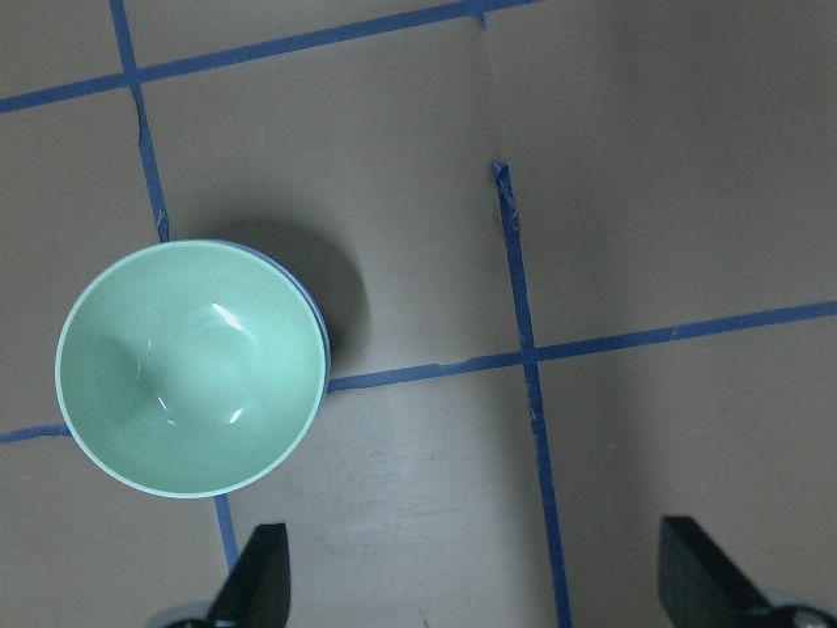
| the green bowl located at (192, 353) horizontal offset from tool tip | 174 mm left. |
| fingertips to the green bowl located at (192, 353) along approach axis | 264 mm. |
